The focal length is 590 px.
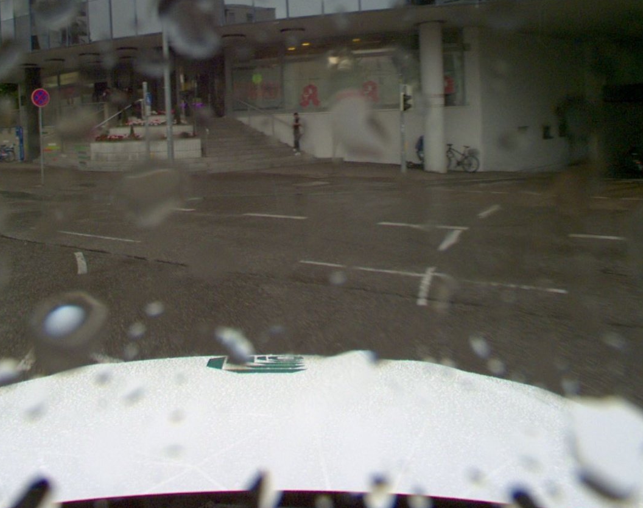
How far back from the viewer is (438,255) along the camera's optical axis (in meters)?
7.74

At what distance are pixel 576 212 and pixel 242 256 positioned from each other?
23.3ft

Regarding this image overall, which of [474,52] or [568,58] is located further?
[568,58]

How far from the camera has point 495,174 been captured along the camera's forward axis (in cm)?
2333

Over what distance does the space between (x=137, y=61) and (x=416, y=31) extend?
1392 centimetres

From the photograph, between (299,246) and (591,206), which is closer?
(299,246)

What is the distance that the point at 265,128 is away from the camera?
82.4 ft

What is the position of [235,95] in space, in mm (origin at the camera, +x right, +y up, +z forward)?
(-3853, 6856, 25183)

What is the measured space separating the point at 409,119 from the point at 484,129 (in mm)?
2924

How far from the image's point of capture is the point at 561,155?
96.3 ft

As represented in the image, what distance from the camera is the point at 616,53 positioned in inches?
1214

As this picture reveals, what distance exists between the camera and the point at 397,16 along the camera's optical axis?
755 inches

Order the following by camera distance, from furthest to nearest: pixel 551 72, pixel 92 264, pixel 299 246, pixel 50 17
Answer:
pixel 551 72, pixel 50 17, pixel 299 246, pixel 92 264

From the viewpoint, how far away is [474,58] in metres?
23.2

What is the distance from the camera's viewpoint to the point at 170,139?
66.1 ft

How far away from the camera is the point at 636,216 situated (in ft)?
36.6

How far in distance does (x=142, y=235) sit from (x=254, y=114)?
1657 cm

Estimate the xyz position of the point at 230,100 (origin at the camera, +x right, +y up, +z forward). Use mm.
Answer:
(-4133, 6691, 25367)

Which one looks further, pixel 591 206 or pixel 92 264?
pixel 591 206

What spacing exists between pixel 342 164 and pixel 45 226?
14.3 m

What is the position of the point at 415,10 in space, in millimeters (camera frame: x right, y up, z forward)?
(2980, 7633, 18314)

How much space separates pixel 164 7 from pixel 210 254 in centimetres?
1467

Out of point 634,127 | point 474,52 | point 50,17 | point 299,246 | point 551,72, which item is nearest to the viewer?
point 299,246
